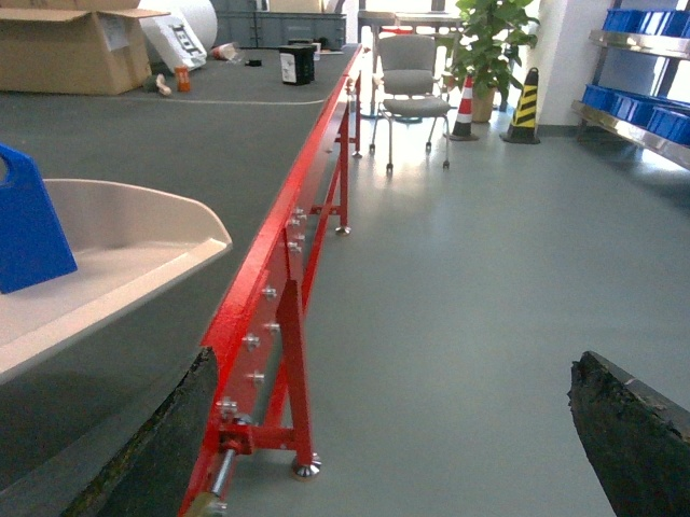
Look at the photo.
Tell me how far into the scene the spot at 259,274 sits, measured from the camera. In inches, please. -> That's 20.6 in.
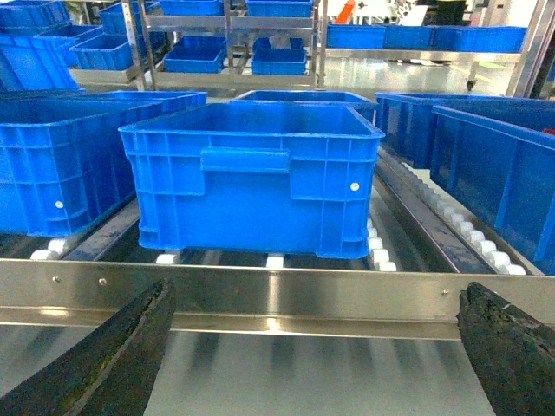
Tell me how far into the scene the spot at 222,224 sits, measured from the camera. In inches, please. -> That's 17.8 in.
